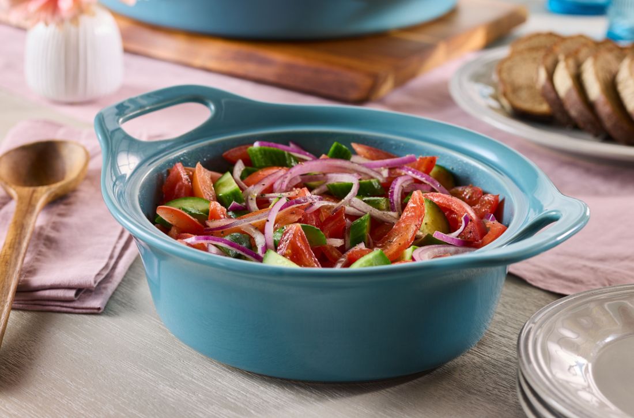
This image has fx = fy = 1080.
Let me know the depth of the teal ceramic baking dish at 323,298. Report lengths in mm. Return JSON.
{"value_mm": 536}
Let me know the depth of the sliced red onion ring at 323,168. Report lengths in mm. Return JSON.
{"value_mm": 675}
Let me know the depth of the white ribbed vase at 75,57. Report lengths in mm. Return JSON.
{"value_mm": 962}
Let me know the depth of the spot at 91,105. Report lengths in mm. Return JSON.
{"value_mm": 991}
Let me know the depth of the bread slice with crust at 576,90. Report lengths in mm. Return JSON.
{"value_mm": 871}
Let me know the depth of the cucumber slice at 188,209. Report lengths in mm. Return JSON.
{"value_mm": 639}
